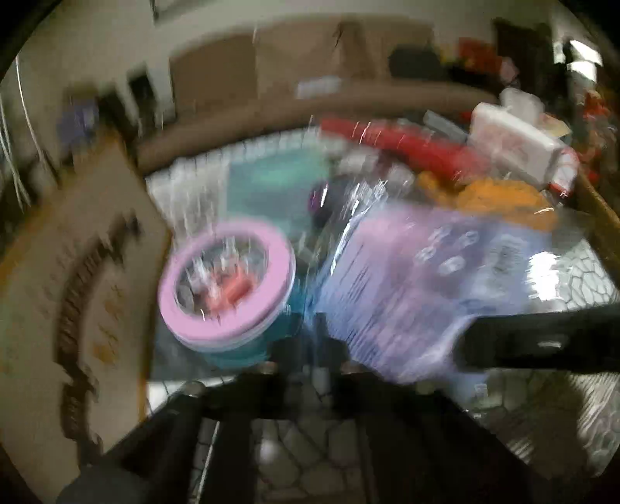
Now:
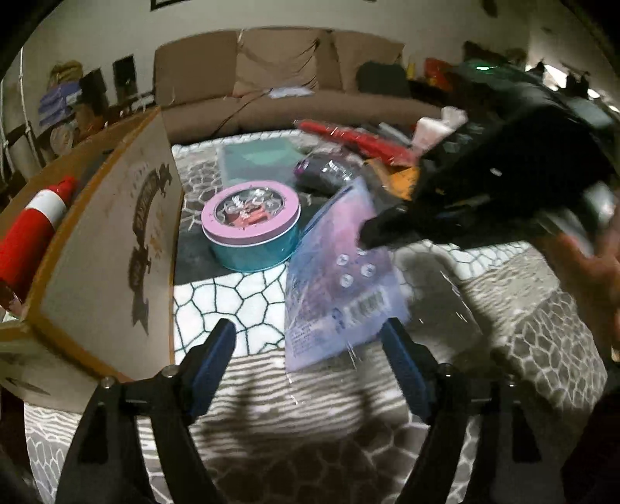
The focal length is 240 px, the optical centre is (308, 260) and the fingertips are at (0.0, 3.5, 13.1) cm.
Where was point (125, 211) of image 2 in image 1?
[35, 340]
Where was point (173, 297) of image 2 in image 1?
[147, 400]
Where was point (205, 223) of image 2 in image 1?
[163, 311]
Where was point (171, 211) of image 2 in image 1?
[139, 280]
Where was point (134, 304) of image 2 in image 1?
[78, 453]
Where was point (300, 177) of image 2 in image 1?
[316, 211]
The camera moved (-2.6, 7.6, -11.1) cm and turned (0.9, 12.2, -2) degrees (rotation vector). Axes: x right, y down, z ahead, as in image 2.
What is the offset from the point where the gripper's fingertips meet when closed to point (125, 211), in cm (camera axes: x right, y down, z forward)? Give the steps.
Match in image 1: (35, 340)
Lens distortion: too large to triangulate
Estimated depth ≈ 13.3 cm
Right of the camera ≈ -13.2 cm
Down from the camera ≈ -3.5 cm
Offset = (right, down, depth) - fingertips = (-13.2, -3.5, 13.3) - (0.0, 3.5, 13.1) = (-13.2, -7.0, 0.2) cm
Between the fingers? no
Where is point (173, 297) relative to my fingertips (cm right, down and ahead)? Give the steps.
Match in image 1: (147, 400)
Lens distortion: too large to triangulate
Estimated depth ≈ 21.6 cm
Right of the camera ≈ -13.9 cm
Down from the camera ≈ 3.8 cm
Offset = (right, down, depth) - fingertips = (-13.9, 3.8, 21.6) - (0.0, 3.5, 13.1) = (-13.9, 0.3, 8.5) cm
Between the fingers? no
